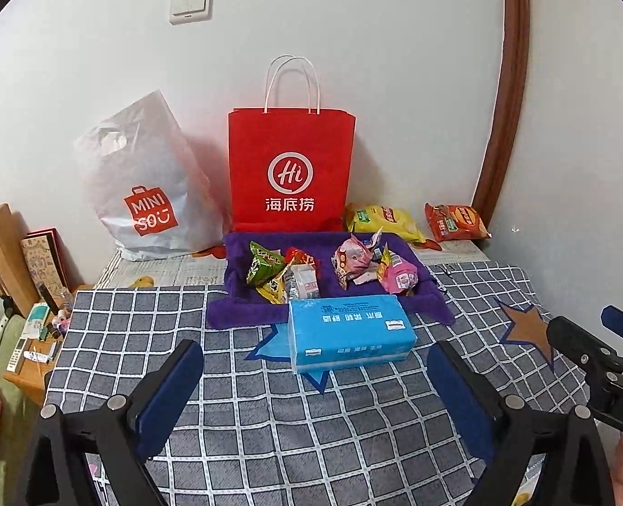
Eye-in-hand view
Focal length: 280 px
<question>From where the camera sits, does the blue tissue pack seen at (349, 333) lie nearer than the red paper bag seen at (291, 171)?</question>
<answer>Yes.</answer>
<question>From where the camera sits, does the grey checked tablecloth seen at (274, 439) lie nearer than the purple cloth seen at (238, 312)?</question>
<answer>Yes.</answer>
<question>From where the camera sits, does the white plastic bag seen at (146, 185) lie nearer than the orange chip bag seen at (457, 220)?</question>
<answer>Yes.</answer>
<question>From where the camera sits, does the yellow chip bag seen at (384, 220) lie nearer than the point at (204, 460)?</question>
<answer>No.</answer>
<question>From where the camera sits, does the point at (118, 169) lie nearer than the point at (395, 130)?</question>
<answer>Yes.</answer>
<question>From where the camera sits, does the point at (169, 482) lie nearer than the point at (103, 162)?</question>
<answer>Yes.</answer>
